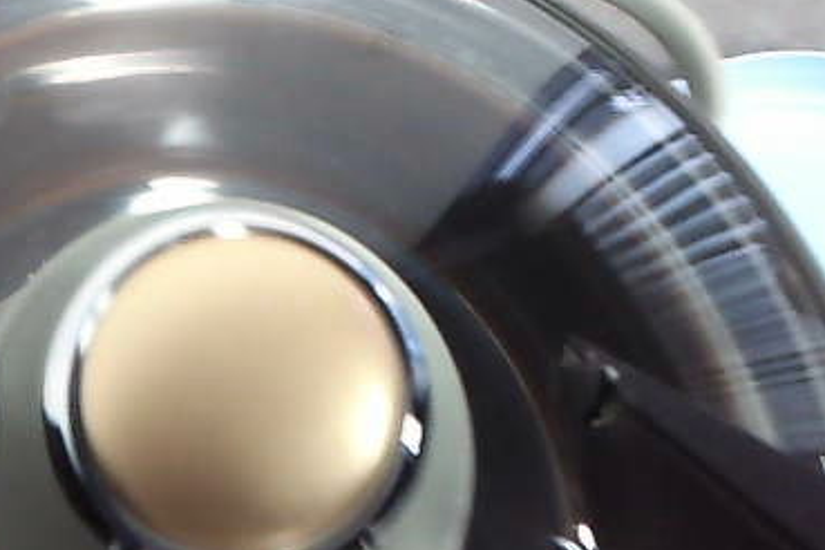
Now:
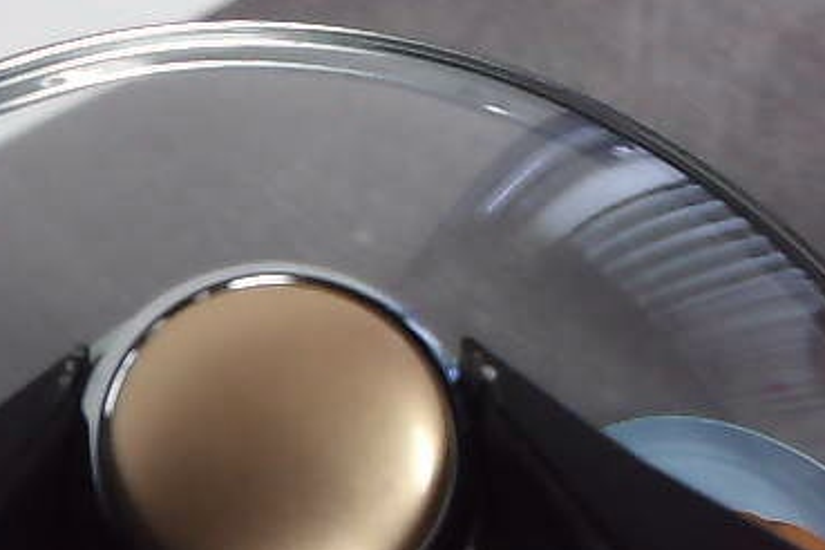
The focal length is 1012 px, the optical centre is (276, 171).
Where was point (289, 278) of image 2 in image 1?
moved
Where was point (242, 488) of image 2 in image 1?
moved
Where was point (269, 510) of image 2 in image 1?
moved
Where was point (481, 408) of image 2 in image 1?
on the gripper
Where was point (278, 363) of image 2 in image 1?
moved
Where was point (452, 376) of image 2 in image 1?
on the gripper
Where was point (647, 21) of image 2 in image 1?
out of view
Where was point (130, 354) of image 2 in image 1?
moved
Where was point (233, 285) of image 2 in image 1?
moved
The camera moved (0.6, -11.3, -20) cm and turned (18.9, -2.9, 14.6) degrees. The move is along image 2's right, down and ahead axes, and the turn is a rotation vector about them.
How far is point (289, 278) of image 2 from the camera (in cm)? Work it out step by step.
In image 1: it moved, so can't triangulate
Depth by eye ≈ 11.3 cm
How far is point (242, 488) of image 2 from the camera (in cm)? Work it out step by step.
In image 1: it moved, so can't triangulate
Depth by eye ≈ 9.8 cm
